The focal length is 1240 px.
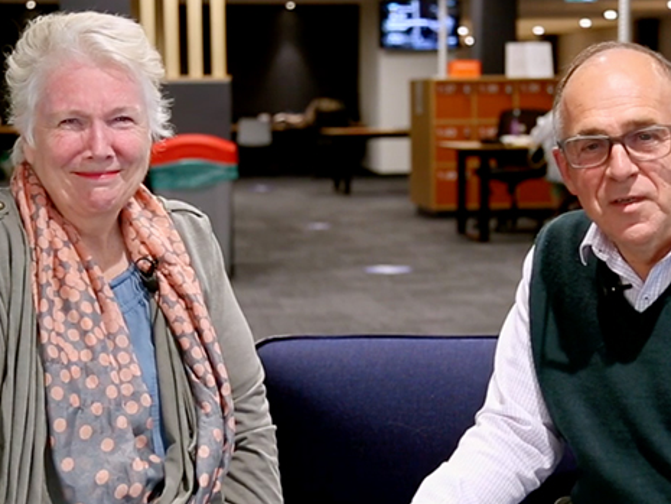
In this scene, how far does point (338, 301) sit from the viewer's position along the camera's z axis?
27.6 ft

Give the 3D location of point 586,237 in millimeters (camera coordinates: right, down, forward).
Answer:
(419, -24, 2058)

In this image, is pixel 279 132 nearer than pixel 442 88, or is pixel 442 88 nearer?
pixel 442 88

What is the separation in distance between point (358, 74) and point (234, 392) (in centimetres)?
2210

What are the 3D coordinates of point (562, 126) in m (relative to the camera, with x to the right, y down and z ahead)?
(0.37, -0.20, 1.99)

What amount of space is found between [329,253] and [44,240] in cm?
899

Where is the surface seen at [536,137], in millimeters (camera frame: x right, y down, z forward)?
(1809, -1028, 11122)

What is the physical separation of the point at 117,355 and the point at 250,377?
0.93ft

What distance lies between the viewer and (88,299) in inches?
79.3

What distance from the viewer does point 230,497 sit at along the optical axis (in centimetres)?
215

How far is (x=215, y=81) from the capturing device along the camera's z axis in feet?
28.4

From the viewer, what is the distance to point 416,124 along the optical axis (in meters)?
15.1

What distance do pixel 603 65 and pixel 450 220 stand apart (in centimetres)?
1214

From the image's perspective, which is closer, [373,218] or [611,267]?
[611,267]

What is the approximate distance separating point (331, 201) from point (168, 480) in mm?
14726

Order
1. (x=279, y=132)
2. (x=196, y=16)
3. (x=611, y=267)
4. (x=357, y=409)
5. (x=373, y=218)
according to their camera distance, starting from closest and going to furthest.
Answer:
(x=611, y=267) < (x=357, y=409) < (x=196, y=16) < (x=373, y=218) < (x=279, y=132)

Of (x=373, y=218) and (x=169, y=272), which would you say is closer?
(x=169, y=272)

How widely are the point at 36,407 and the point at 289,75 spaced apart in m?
22.5

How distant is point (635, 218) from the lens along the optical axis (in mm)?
1914

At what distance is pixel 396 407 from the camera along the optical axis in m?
2.57

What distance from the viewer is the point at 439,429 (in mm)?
2563

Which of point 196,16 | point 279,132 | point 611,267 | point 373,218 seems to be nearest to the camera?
point 611,267

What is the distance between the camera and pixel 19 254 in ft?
6.52
